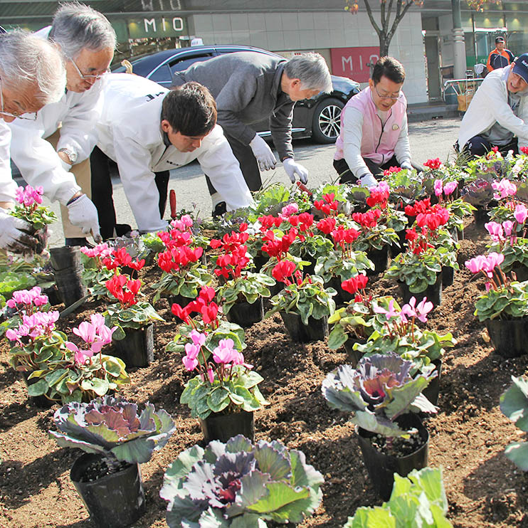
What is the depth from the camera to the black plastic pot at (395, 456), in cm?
151.8
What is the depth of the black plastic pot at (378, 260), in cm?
336.7
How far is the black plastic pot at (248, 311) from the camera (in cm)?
286.9
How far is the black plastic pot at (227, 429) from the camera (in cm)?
183.3
